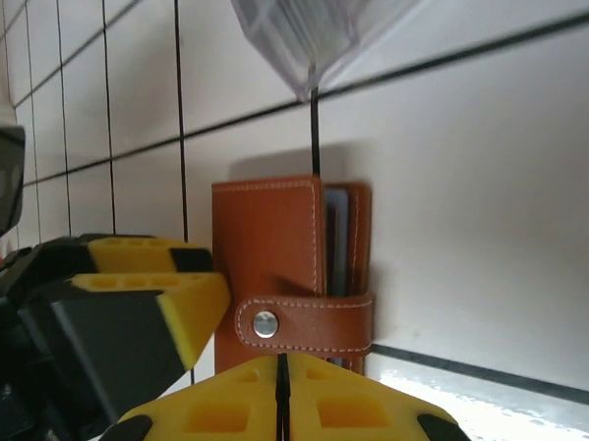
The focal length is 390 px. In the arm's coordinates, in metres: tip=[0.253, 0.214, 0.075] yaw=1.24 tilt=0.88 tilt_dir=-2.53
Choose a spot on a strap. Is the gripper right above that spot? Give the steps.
Strap: pixel (307, 323)
Where the gripper would land: (407, 326)
Offset right in the image ≈ -0.027 m
Offset up in the image ≈ 0.002 m
Image right, in the arm's axes = (cos(yaw), sin(yaw)) = (cos(1.24), sin(1.24)) = (0.325, 0.946)
Image up, in the arm's axes = (-sin(yaw), cos(yaw)) = (-0.946, 0.325)
Move = offset right * image right + offset up * image up = -0.027 * (0.325, 0.946) + 0.002 * (-0.946, 0.325) = (-0.011, -0.025) m
Goal = tip + move = (0.253, 0.214) + (-0.011, -0.025) = (0.242, 0.189) m
Distance to move = sqrt((-0.011)^2 + (-0.025)^2) = 0.027 m
Lined up (within 0.02 m)? 0.027 >= 0.02, so no
